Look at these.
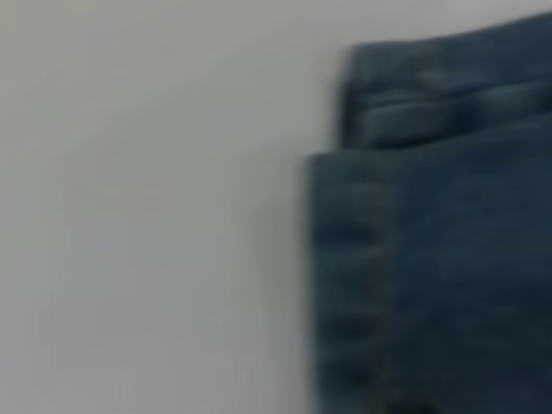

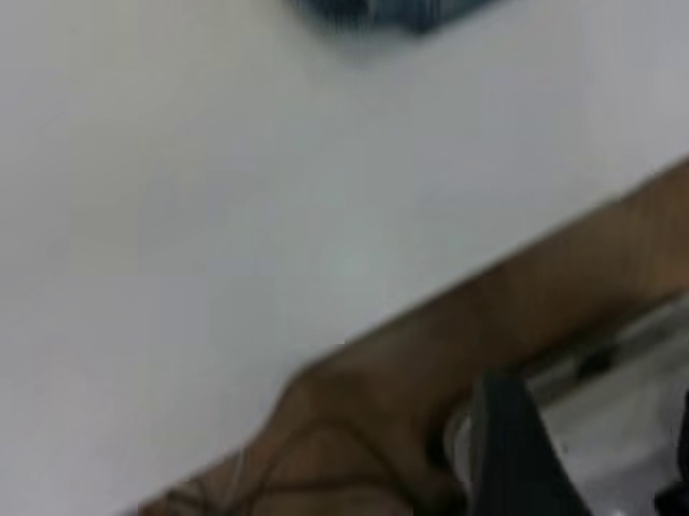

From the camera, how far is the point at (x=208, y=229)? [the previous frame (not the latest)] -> 0.210 m
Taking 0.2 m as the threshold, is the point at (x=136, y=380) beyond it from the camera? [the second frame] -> Yes
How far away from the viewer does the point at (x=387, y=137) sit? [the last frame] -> 0.444 m
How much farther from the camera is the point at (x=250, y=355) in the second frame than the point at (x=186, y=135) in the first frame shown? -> 0.194 m
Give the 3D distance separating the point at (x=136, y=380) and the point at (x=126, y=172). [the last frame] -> 0.136 m
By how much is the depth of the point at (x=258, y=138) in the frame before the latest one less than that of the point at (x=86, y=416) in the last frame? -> 0.190 m
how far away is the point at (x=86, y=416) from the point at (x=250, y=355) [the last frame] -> 0.104 m
